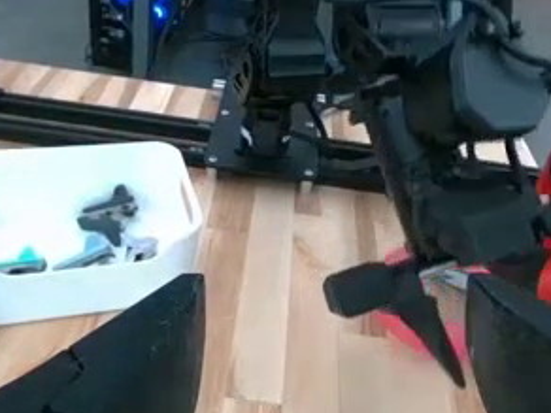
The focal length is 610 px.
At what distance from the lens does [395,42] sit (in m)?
0.421

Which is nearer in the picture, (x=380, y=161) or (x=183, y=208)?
(x=380, y=161)

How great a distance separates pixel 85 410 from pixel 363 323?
49.4 cm

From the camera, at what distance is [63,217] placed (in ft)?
1.905

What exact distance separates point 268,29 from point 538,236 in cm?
31.7

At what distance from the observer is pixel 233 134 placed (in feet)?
2.334

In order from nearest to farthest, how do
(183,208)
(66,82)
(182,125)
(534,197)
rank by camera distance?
1. (534,197)
2. (183,208)
3. (182,125)
4. (66,82)

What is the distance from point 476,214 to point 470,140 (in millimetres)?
46

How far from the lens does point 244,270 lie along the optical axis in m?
0.572

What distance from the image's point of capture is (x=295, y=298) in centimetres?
55.2

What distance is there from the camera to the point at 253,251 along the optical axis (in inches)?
23.44

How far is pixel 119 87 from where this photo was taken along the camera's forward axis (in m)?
0.816

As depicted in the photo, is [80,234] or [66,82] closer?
[80,234]

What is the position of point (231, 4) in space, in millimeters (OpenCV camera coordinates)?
(-206, -940, 2827)

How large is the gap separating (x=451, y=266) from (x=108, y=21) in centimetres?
234.2

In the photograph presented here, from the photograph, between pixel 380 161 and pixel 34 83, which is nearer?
pixel 380 161

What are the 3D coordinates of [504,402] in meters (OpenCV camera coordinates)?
(0.034, 0.029, 0.091)

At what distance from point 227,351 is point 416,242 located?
7.07 inches

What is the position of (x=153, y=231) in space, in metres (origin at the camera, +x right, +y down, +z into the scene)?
(-0.116, 0.023, 0.587)

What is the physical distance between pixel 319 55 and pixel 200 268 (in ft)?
0.783

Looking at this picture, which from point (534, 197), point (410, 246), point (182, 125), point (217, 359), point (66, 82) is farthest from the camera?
point (66, 82)

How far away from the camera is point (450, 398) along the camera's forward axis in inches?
19.14

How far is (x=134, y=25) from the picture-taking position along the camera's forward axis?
201.2 cm
